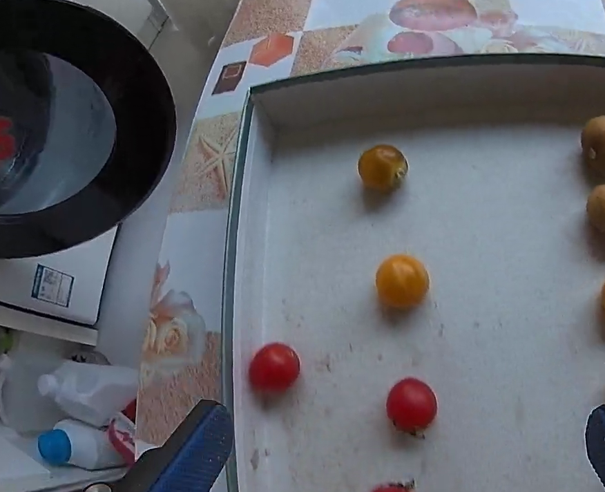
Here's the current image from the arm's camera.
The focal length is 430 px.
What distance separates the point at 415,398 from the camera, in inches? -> 5.8 inches.
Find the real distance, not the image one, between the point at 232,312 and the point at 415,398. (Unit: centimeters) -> 8.0 centimeters.
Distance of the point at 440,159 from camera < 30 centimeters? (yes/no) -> Yes.
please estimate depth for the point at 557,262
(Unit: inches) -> 6.3 inches.
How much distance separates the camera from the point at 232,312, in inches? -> 6.7 inches.
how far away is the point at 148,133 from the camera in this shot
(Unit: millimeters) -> 550 millimeters.
